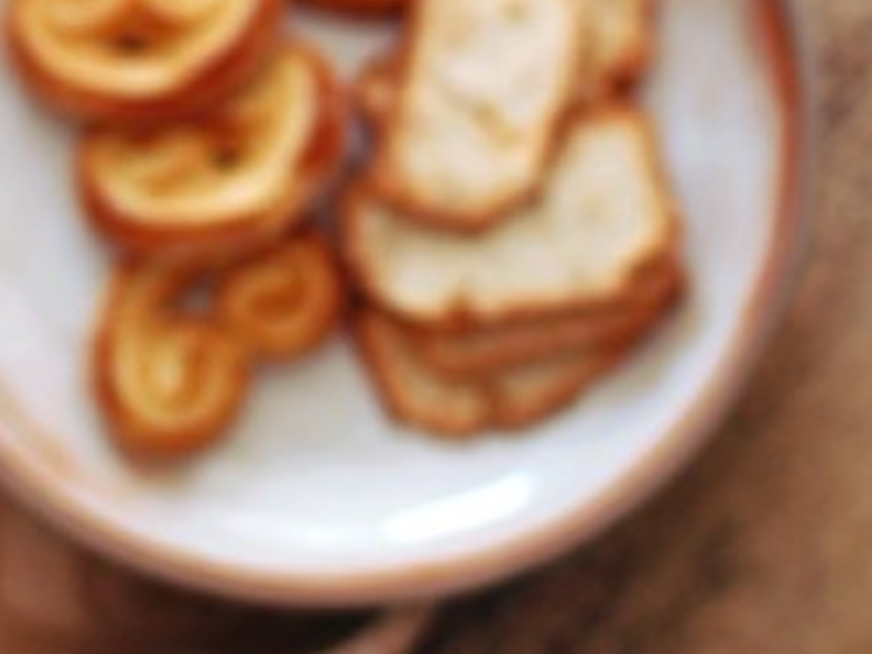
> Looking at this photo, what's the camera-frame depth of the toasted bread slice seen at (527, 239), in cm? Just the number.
73.8
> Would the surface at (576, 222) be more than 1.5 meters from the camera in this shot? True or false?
false
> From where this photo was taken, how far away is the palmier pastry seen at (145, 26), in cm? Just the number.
74.7
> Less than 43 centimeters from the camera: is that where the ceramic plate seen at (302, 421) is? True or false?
false
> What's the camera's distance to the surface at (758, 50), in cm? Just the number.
74.8
